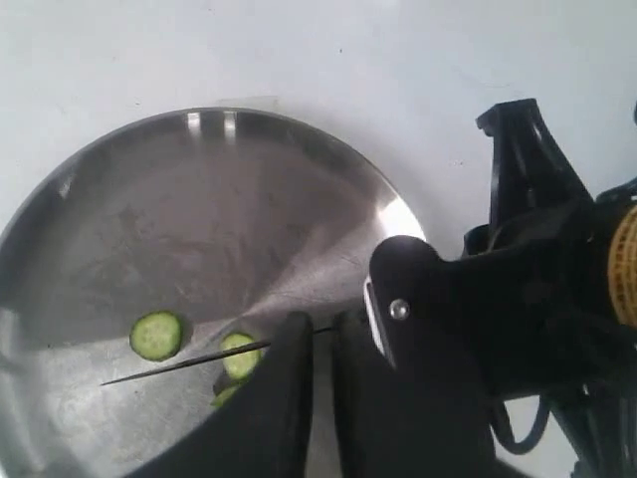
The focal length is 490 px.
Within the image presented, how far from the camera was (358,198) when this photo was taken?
0.33 metres

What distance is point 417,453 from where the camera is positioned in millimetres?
69

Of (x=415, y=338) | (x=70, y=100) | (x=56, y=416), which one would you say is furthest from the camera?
(x=70, y=100)

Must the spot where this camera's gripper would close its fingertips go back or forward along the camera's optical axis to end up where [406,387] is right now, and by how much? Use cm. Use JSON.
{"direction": "back", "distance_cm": 3.5}

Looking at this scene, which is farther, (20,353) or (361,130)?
(361,130)

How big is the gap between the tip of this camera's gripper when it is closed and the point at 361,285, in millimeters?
193

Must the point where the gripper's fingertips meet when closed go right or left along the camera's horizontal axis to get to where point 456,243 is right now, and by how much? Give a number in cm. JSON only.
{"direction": "right", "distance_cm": 9.5}

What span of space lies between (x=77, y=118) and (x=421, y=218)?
0.23m

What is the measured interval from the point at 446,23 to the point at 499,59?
53 millimetres

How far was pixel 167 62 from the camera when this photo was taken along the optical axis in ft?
1.10

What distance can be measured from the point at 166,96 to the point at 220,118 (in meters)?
0.04

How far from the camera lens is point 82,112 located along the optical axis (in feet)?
1.01

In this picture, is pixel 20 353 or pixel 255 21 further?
pixel 255 21

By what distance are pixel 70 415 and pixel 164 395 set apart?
0.150ft

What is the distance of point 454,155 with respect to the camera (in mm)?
365

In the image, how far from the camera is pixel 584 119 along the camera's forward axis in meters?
0.41

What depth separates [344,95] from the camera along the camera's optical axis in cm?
36.0

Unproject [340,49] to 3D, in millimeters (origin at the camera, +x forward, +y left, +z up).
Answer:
(374, -18, 128)

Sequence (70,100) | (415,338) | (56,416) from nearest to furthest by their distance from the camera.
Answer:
(415,338) < (56,416) < (70,100)

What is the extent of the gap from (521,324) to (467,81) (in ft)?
0.94

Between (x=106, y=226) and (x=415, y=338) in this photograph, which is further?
(x=106, y=226)

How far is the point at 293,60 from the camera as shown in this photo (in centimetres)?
36.0

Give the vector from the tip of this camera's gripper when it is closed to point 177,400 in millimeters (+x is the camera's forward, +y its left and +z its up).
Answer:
(144, 76, -66)

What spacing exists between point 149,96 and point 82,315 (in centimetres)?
14.5

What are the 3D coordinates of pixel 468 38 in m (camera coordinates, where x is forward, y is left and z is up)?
(0.411, -0.126, 0.149)

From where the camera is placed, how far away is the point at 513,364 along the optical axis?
0.15 meters

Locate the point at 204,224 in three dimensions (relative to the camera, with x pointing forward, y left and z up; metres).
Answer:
(0.300, 0.069, -0.005)
